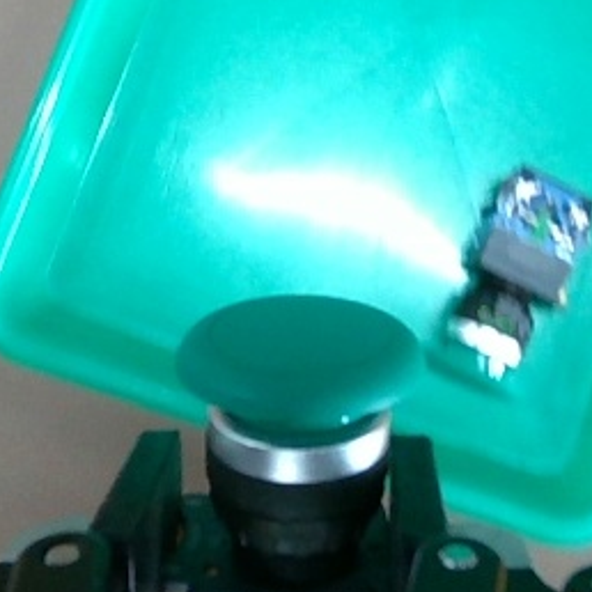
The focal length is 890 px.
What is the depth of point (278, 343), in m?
0.141
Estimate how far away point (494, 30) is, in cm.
35.6
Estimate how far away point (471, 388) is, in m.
0.337
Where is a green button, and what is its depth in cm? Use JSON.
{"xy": [297, 372], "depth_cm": 13.1}
